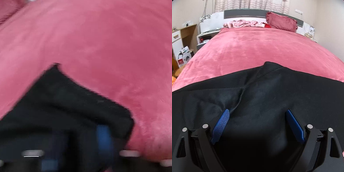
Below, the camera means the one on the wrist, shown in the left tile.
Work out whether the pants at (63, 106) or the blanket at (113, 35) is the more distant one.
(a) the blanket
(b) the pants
a
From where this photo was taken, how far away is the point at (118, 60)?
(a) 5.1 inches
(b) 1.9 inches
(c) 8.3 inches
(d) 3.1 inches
c
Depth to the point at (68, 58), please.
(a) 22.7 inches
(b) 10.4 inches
b
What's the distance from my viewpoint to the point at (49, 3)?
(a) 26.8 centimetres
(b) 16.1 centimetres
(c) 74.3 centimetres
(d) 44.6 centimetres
c
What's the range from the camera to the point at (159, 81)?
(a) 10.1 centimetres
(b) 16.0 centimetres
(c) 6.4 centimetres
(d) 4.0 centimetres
b
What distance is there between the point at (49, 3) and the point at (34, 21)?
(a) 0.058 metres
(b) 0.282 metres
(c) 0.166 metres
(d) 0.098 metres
b
